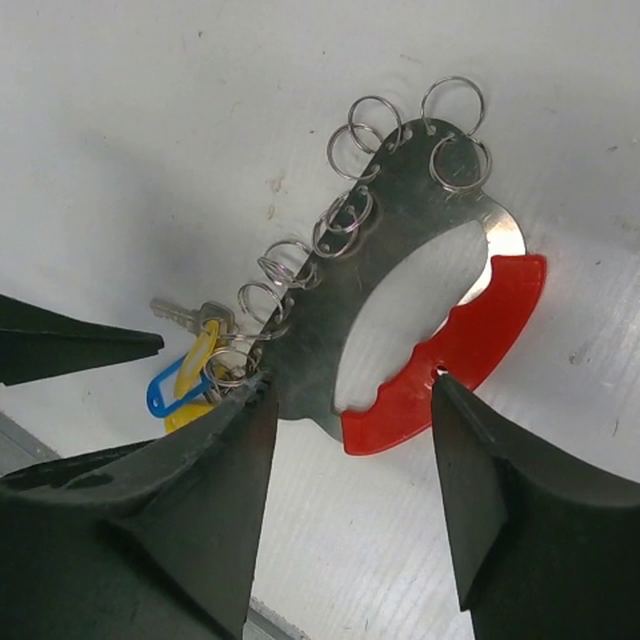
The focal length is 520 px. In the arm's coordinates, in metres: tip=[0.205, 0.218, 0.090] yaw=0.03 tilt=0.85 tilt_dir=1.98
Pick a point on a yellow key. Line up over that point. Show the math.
Yellow key: pixel (204, 346)
Where the gripper would land: (423, 348)
Gap right in the picture: about -0.111 m
Gap up in the picture: about -0.006 m
Picture right, in the arm's axes = (cos(yaw), sin(yaw)) = (cos(0.03), sin(0.03)) = (1.000, 0.030)
Picture up, in the arm's axes = (-sin(yaw), cos(yaw)) = (-0.030, 1.000)
Move = gap right * picture right + gap up * picture up = -0.111 * (1.000, 0.030) + (-0.006) * (-0.030, 1.000) = (-0.111, -0.009) m
Target = tip + move = (0.205, 0.218) + (-0.111, -0.009) = (0.094, 0.209) m
Length of the move = sqrt((-0.111)^2 + (-0.009)^2) = 0.111 m
Lined up already (within 0.02 m)? 0.111 >= 0.02, so no
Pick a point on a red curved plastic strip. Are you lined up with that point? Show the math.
Red curved plastic strip: pixel (483, 327)
Where the gripper would land: (423, 348)
Gap right in the picture: about 0.023 m
Gap up in the picture: about 0.010 m
Picture right, in the arm's axes = (cos(yaw), sin(yaw)) = (cos(0.03), sin(0.03)) = (1.000, 0.030)
Picture up, in the arm's axes = (-sin(yaw), cos(yaw)) = (-0.030, 1.000)
Move = gap right * picture right + gap up * picture up = 0.023 * (1.000, 0.030) + 0.010 * (-0.030, 1.000) = (0.023, 0.011) m
Target = tip + move = (0.205, 0.218) + (0.023, 0.011) = (0.228, 0.229) m
Length of the move = sqrt(0.023^2 + 0.011^2) = 0.025 m
Lined up (within 0.02 m)? 0.025 >= 0.02, so no
